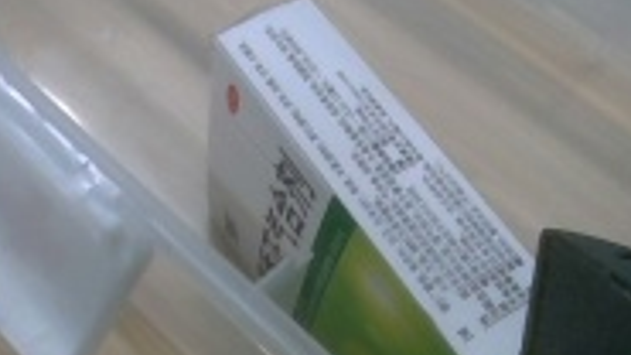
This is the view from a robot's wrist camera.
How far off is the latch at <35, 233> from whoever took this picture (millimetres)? About 172 mm.
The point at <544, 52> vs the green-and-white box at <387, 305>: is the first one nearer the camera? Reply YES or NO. NO.
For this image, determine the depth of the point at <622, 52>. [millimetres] About 331 mm.
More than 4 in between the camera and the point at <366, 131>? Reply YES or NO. YES.
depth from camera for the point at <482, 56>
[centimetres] About 32.0 cm.
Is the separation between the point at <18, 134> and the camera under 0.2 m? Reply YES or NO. YES.
